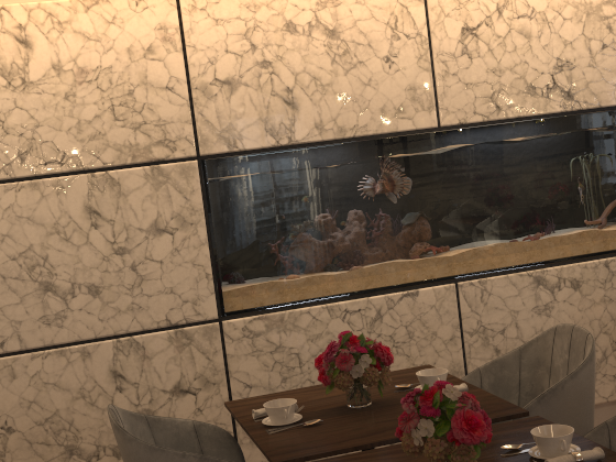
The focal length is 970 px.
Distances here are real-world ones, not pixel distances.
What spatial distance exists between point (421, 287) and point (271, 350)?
85 cm

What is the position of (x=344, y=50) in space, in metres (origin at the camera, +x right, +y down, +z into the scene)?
(0.18, -0.89, 4.82)

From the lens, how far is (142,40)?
4568mm

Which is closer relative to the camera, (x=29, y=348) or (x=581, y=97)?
(x=29, y=348)

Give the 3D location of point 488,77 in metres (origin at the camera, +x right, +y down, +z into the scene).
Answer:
(0.93, -0.79, 5.03)

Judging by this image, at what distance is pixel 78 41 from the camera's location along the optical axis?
4.49 m

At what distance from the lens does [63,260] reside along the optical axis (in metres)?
4.52

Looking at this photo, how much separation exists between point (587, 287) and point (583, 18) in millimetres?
1427

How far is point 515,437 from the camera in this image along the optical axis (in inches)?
120

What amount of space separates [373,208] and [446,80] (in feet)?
2.46

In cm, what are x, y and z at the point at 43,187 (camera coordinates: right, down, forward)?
(-122, -20, 448)

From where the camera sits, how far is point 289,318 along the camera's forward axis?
481cm

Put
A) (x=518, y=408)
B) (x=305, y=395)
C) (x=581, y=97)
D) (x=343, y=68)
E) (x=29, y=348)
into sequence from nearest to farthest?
(x=518, y=408), (x=305, y=395), (x=29, y=348), (x=343, y=68), (x=581, y=97)

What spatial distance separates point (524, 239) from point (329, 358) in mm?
1961

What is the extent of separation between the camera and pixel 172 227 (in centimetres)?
464

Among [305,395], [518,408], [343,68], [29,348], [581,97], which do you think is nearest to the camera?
[518,408]

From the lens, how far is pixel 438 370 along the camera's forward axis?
3760mm

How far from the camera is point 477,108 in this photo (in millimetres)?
5019

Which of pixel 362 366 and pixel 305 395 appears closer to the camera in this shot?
pixel 362 366

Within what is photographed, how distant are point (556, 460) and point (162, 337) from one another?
94.5 inches

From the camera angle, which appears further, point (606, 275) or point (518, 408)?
point (606, 275)

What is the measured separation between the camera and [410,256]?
4983mm

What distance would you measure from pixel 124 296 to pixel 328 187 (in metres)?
1.13
